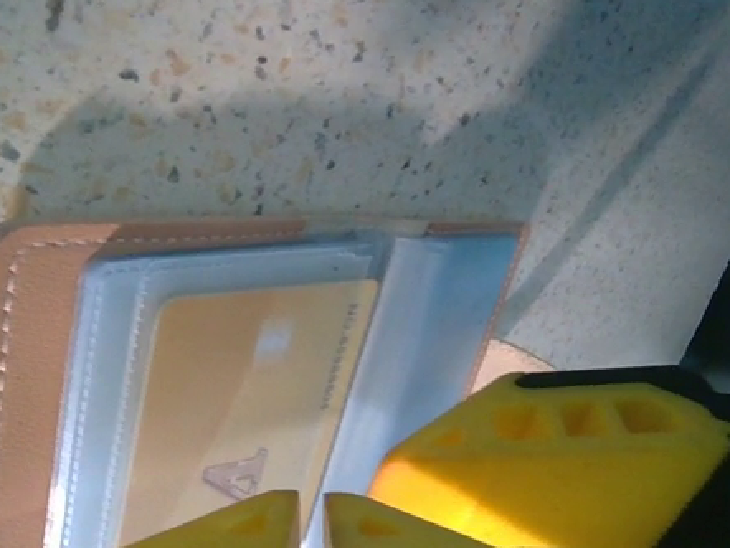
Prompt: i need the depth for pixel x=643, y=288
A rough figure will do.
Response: ~38 centimetres

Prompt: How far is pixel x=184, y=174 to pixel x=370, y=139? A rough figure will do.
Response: ~5 centimetres

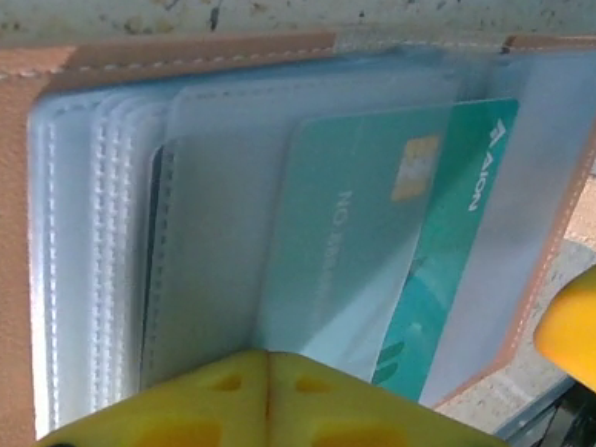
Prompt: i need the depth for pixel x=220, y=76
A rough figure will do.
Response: ~7 centimetres

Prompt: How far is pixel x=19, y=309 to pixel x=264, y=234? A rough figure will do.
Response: ~3 centimetres

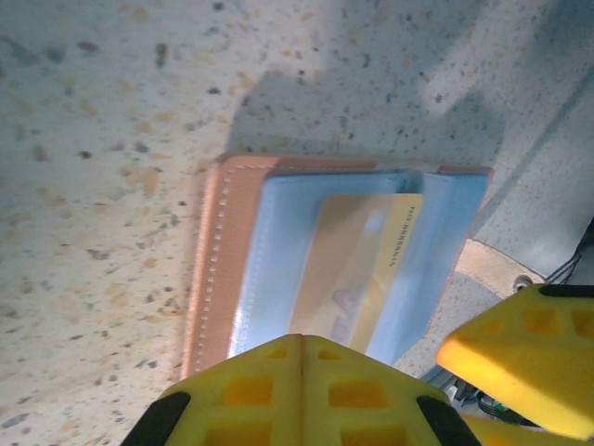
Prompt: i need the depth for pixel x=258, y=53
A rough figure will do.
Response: ~8 centimetres

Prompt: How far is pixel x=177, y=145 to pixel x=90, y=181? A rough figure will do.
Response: ~2 centimetres

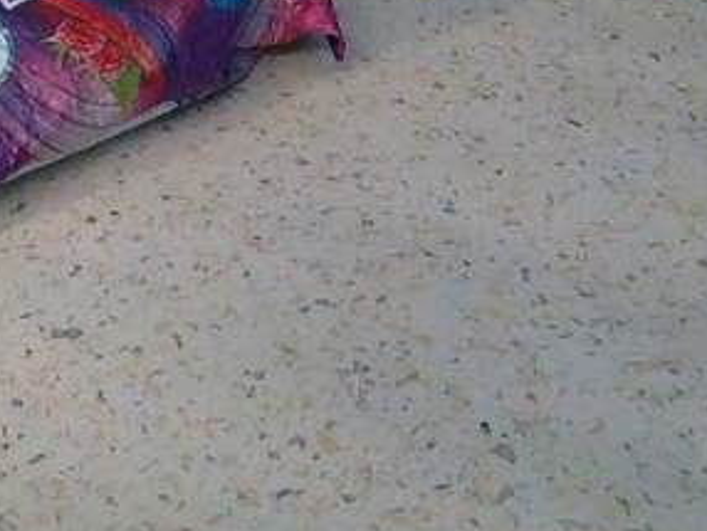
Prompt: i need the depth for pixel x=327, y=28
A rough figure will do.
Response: ~29 centimetres

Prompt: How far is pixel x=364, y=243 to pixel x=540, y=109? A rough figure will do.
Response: ~8 centimetres

